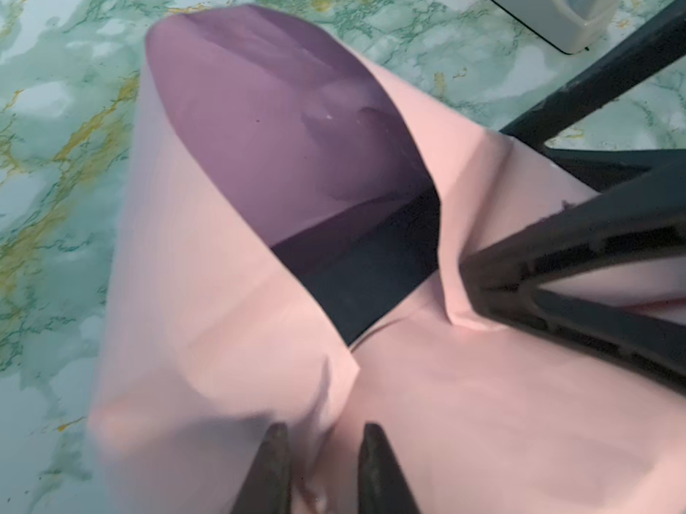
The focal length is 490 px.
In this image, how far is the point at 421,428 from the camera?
0.370 ft

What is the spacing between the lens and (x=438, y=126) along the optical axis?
0.115 m

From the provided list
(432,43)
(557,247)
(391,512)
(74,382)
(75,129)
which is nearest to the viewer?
(391,512)

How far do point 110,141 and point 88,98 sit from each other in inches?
1.42

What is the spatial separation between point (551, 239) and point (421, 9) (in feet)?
0.984

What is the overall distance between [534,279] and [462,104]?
0.236m

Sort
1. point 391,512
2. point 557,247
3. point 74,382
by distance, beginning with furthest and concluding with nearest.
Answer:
point 74,382 → point 557,247 → point 391,512

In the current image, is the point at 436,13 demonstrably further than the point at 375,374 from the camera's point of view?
Yes

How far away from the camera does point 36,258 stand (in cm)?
24.4

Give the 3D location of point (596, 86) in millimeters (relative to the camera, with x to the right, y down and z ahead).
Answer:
(67, -43, 130)

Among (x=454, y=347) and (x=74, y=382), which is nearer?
(x=454, y=347)

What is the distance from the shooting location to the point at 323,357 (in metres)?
0.107

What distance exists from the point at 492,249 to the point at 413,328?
30 millimetres

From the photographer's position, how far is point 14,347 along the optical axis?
0.747 feet

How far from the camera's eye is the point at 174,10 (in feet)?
1.045

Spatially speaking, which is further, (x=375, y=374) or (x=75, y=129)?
(x=75, y=129)

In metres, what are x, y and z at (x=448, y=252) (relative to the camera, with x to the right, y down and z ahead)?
(0.026, -0.002, 0.123)

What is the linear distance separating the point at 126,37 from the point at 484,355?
0.982 feet

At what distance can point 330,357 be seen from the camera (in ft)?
0.352

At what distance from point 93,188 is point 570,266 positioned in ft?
0.808

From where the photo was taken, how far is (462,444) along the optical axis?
0.112 meters

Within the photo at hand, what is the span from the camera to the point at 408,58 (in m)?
0.326

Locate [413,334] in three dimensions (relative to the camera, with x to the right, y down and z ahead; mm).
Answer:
(17, 17, 128)
